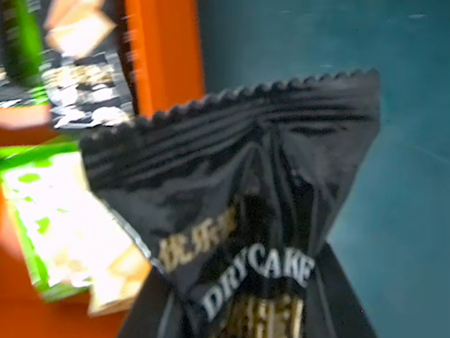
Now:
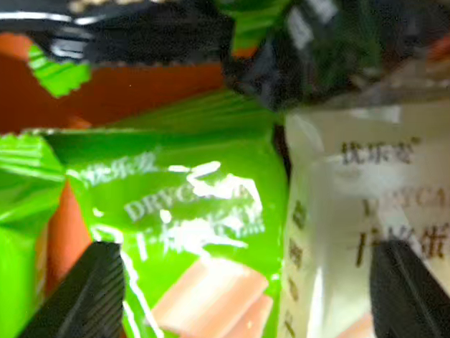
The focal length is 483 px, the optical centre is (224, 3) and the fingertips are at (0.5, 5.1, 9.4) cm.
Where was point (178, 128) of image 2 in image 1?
[40, 152]
